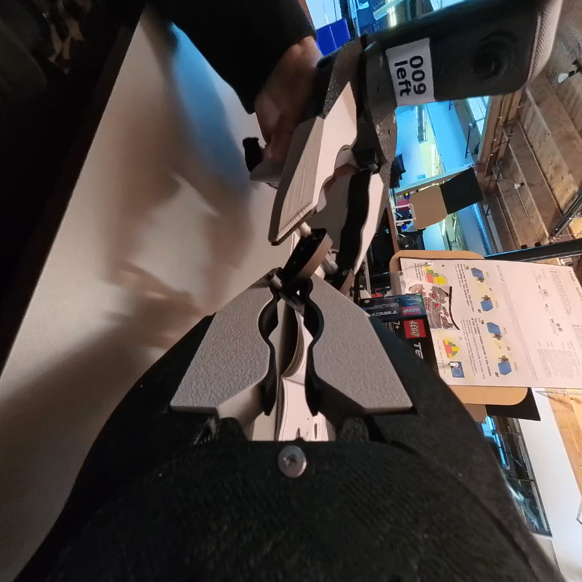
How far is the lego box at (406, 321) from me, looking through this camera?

approximately 419 millimeters

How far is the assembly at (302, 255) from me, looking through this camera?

approximately 122 millimeters

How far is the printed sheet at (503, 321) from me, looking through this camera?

approximately 529 millimeters

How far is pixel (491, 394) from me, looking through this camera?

approximately 477 millimeters

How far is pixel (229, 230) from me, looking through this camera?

approximately 208 millimeters

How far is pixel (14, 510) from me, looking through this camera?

approximately 82 millimeters

